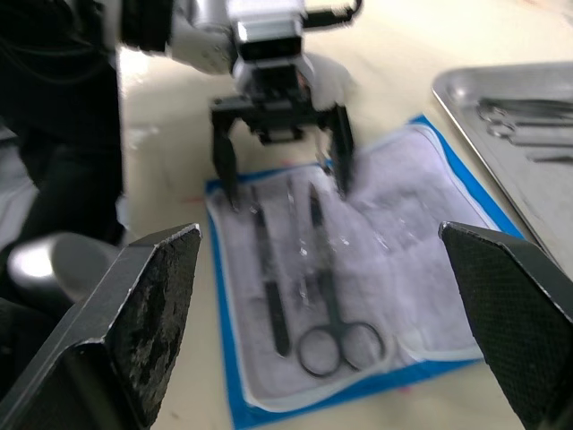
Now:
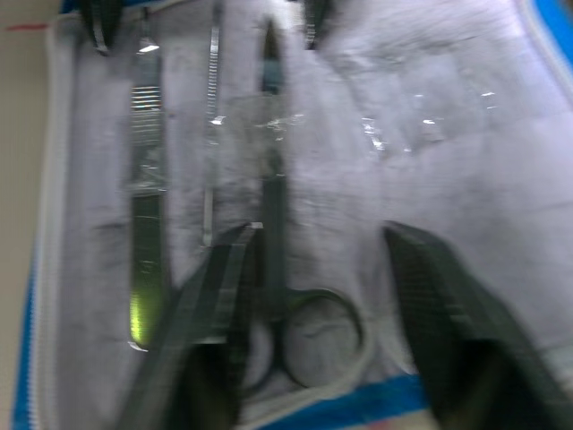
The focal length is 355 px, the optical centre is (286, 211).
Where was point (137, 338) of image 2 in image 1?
[275, 351]
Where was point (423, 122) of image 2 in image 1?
[407, 233]
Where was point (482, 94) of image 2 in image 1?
[435, 217]
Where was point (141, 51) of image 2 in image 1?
[251, 204]
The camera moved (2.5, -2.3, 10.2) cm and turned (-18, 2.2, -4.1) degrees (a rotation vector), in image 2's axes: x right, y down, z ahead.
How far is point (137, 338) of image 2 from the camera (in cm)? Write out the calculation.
In image 1: (275, 351)
Lens distortion: small
With the camera's turn undone = (275, 351) rotated by (18, -2.2, 4.1) degrees = (257, 232)
Parallax in x = 257 - 137 = 120 px
Pixels from centre = 257 - 286 = -29 px
Depth = (focal length * move right - pixels from centre * move ahead) / parallax = (355 * 2.5 - (-29) * 10.2) / 120 = (887.5 - (-295.8)) / 120 = 1183.3 / 120 = 9.9 cm
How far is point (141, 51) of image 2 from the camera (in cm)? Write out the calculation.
In image 1: (251, 204)
Lens distortion: small
With the camera's turn undone = (251, 204) rotated by (18, -2.2, 4.1) degrees = (239, 84)
Parallax in x = 239 - 141 = 98 px
Pixels from centre = 239 - 286 = -47 px
Depth = (focal length * move right - pixels from centre * move ahead) / parallax = (355 * 2.5 - (-47) * 10.2) / 98 = (887.5 - (-479.4)) / 98 = 1366.9 / 98 = 13.9 cm
